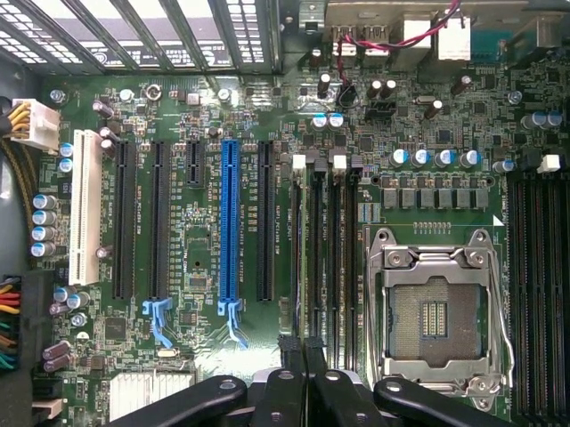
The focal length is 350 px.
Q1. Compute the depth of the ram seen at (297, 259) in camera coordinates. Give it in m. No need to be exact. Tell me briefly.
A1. Approximately 0.21 m.

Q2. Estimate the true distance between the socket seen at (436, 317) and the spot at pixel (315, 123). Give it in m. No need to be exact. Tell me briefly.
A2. Straight line: 0.13 m.

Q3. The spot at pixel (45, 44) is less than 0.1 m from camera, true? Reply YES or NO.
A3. NO

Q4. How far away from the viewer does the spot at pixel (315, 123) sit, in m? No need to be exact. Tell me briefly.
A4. Estimated at 0.20 m.

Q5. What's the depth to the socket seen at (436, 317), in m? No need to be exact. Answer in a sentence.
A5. Its depth is about 0.20 m.

